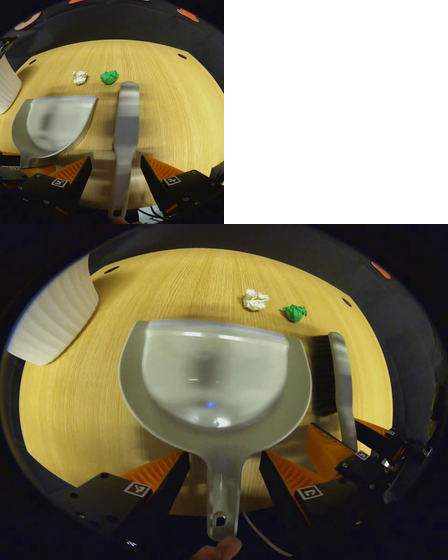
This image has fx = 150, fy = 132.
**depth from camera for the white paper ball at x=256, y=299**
~20.1 centimeters

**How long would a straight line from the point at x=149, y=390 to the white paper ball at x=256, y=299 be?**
~22.5 centimeters

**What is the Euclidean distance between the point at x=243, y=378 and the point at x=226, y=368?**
~2.3 centimeters

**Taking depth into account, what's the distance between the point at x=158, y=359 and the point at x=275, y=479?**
~17.4 centimeters

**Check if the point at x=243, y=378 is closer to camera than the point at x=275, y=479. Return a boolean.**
false

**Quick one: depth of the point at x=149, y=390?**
~14.4 centimeters

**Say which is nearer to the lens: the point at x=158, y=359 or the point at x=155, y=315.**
the point at x=158, y=359

